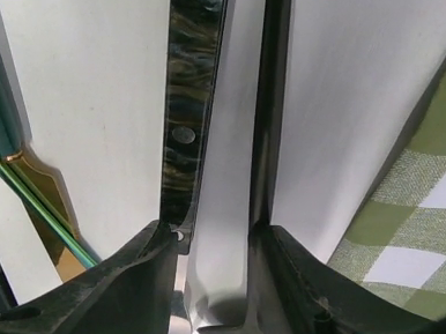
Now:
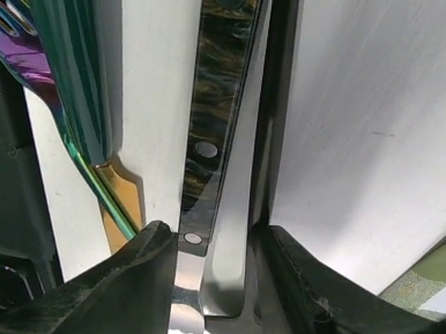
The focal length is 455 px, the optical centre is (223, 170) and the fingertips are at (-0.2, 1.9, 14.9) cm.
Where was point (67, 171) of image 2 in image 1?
out of view
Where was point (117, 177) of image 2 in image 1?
[33, 171]
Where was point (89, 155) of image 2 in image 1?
out of view
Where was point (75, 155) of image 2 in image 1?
out of view
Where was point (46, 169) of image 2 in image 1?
out of view
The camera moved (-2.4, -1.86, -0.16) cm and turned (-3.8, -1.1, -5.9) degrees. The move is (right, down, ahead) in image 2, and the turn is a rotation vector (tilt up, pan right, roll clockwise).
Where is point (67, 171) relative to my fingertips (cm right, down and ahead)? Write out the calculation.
Same point in image 1: out of view, so can't triangulate
Depth ≈ 16.6 cm
Right of the camera = (x − centre x) × depth ÷ focal length = (67 − 223) × 16.6 ÷ 455 = -5.7 cm
Down from the camera = (y − centre y) × depth ÷ focal length = (171 − 170) × 16.6 ÷ 455 = 0.0 cm
Offset = (right, down, depth) − fingertips = (-5.7, 0.0, 16.6) − (-0.2, 1.9, 14.9) = (-5.5, -1.9, 1.7) cm
Would the fingertips close on that exact spot? no
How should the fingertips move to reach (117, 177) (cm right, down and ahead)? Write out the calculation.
Same point in image 1: (33, 171)
Lens distortion: small
Without the rotation = (33, 171) rotated by (3.8, 1.1, 5.9) degrees = (45, 122)
Disparity in x = 45 − 117 = -72 px
Pixels from centre = 45 − 223 = -178 px
Depth = (focal length × move right − pixels from centre × move ahead) ÷ disparity = (455 × (-2.4) − (-178) × (-0.16)) ÷ (-72) = (-1092 − 28.48) ÷ (-72) = -1120.48 ÷ (-72) = 15.6 cm
Right of the camera = (x − centre x) × depth ÷ focal length = (117 − 223) × 15.6 ÷ 455 = -3.6 cm
Down from the camera = (y − centre y) × depth ÷ focal length = (177 − 170) × 15.6 ÷ 455 = 0.2 cm
Offset = (right, down, depth) − fingertips = (-3.6, 0.2, 15.6) − (-0.2, 1.9, 14.9) = (-3.4, -1.7, 0.7) cm
Would the fingertips close on that exact spot? no
